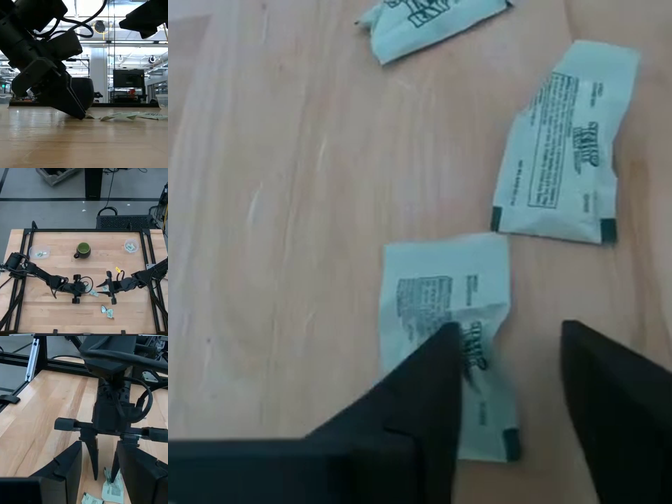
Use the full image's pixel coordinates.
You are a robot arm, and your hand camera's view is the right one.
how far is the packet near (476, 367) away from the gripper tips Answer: approximately 11 mm
